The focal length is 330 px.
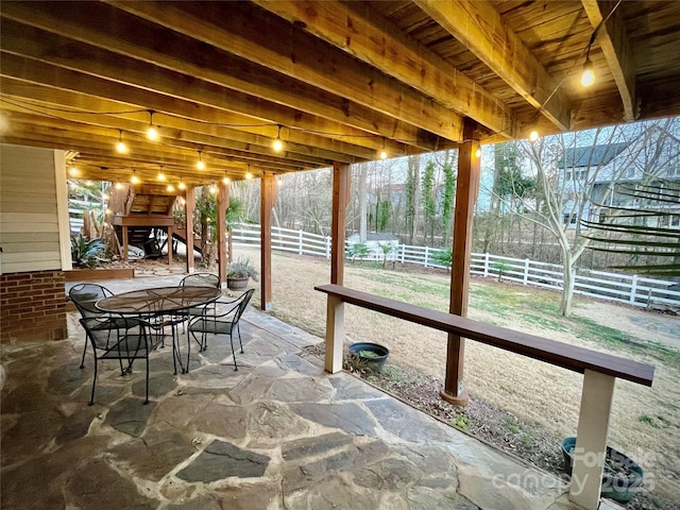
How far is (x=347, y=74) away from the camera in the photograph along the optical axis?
1986 millimetres

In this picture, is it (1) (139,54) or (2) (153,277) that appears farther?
(2) (153,277)

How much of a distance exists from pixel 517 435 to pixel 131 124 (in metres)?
4.22

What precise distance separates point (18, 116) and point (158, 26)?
2.12m

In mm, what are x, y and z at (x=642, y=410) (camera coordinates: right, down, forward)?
(3086, 1589, 3332)

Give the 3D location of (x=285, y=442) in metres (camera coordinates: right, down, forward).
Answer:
(-0.37, 1.26, 2.19)

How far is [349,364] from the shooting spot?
137 inches

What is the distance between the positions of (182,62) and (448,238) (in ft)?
34.7

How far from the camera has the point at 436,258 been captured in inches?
412

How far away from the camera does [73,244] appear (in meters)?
6.95

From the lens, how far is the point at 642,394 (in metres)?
3.66

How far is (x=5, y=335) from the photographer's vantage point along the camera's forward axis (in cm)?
354

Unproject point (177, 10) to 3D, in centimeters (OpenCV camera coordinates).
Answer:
(-69, -104, 138)

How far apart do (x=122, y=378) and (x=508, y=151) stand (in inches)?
379

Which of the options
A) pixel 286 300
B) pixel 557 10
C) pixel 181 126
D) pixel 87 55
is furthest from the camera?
pixel 286 300

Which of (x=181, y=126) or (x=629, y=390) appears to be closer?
(x=181, y=126)

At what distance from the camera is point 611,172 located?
7.13 meters

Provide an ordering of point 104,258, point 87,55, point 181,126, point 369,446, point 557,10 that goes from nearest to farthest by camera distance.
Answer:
point 557,10 < point 87,55 < point 369,446 < point 181,126 < point 104,258

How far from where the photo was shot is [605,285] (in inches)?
288

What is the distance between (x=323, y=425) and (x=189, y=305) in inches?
63.4

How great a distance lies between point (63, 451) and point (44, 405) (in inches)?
27.3

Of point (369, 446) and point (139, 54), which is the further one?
point (369, 446)

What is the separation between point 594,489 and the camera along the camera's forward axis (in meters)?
1.76
